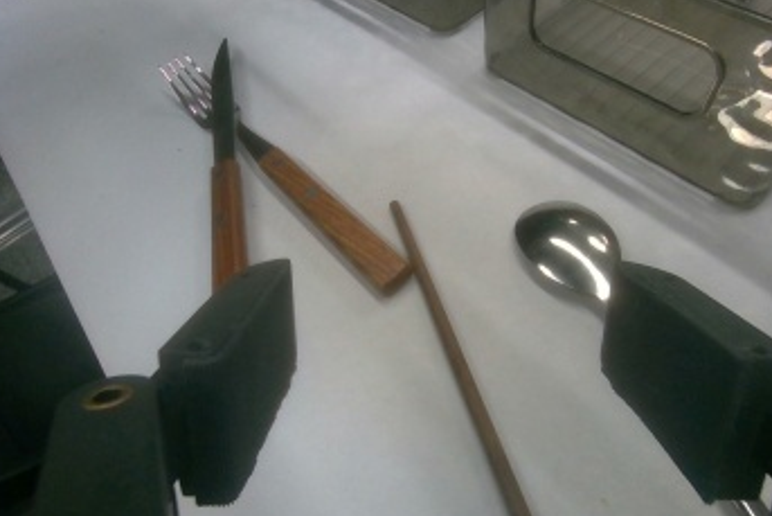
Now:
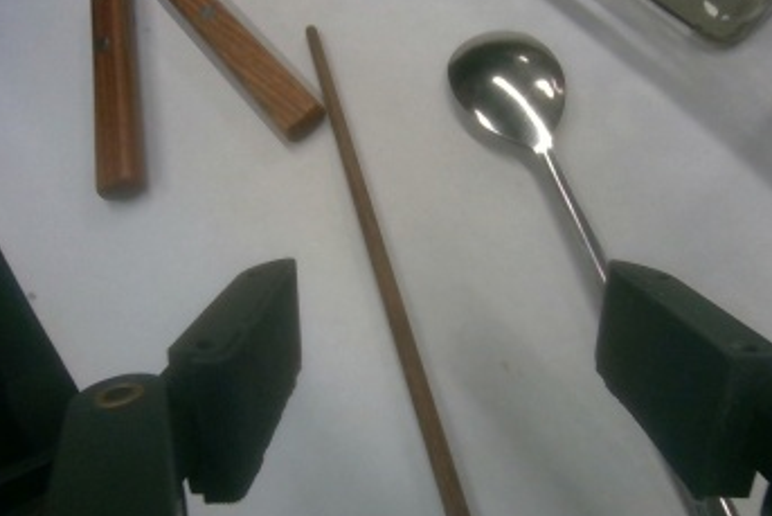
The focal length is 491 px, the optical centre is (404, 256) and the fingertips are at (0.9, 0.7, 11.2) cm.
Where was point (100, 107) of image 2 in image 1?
[217, 269]
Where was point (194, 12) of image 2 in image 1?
[299, 193]
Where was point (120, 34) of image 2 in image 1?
[235, 208]
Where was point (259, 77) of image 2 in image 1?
[357, 244]
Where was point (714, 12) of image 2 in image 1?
[732, 184]
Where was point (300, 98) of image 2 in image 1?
[393, 259]
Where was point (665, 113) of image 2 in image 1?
[706, 265]
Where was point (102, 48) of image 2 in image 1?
[221, 221]
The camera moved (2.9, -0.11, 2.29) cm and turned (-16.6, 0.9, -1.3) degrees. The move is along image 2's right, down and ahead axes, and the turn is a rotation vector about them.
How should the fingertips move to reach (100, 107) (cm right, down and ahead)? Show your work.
In image 1: (217, 269)
Lens distortion: small
Corrected for the turn = (217, 269) rotated by (16.6, -0.9, 1.3) degrees = (202, 119)
Parallax in x = 202 - 100 = 102 px
Pixels from centre = 202 - 404 = -202 px
Depth = (focal length * move right - pixels from centre * move ahead) / parallax = (491 * 2.9 - (-202) * 2.29) / 102 = (1423.9 - (-462.58)) / 102 = 1886.48 / 102 = 18.5 cm
Right of the camera: about -11.6 cm
Down from the camera: about -5.7 cm
Offset = (right, down, depth) - fingertips = (-11.6, -5.7, 18.5) - (0.9, 0.7, 11.2) = (-12.5, -6.4, 7.3) cm
Between the fingers? no
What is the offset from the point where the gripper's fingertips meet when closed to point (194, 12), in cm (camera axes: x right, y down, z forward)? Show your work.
In image 1: (299, 193)
Lens distortion: small
Corrected for the turn = (299, 193) rotated by (16.6, -0.9, 1.3) degrees = (285, 35)
Parallax in x = 285 - 194 = 91 px
Pixels from centre = 285 - 404 = -119 px
Depth = (focal length * move right - pixels from centre * move ahead) / parallax = (491 * 2.9 - (-119) * 2.29) / 91 = (1423.9 - (-272.51)) / 91 = 1696.41 / 91 = 18.6 cm
Right of the camera: about -8.0 cm
Down from the camera: about -9.4 cm
Offset = (right, down, depth) - fingertips = (-8.0, -9.4, 18.6) - (0.9, 0.7, 11.2) = (-8.9, -10.1, 7.4) cm
Between the fingers? no
